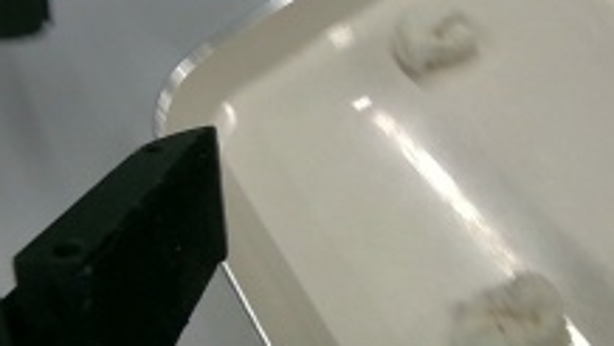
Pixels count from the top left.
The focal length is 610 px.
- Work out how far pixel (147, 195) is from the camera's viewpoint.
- I'd estimate 0.077 meters.
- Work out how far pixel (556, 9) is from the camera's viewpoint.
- I'd estimate 0.180 meters.
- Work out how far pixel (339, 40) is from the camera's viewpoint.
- I'd estimate 0.203 meters.
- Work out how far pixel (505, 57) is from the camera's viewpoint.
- I'd estimate 0.178 meters.
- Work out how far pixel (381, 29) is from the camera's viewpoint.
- I'd estimate 0.200 meters.
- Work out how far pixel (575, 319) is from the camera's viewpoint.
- I'd estimate 0.137 meters.
